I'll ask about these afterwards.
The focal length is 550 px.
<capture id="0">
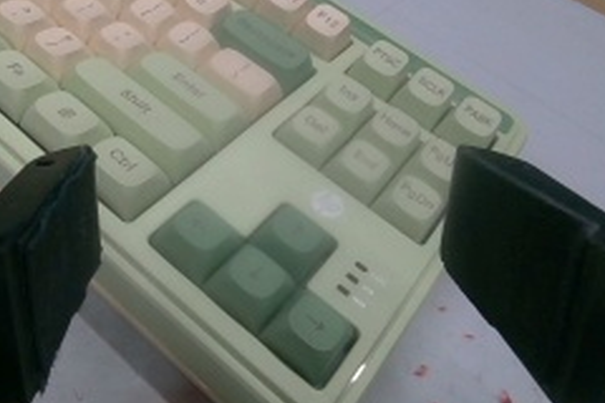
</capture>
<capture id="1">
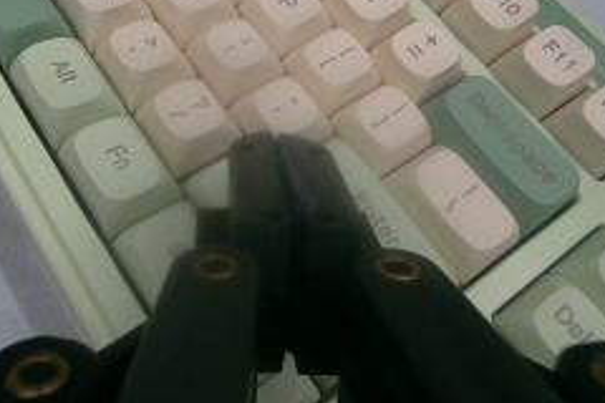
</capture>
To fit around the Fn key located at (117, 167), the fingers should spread 0.016 m.
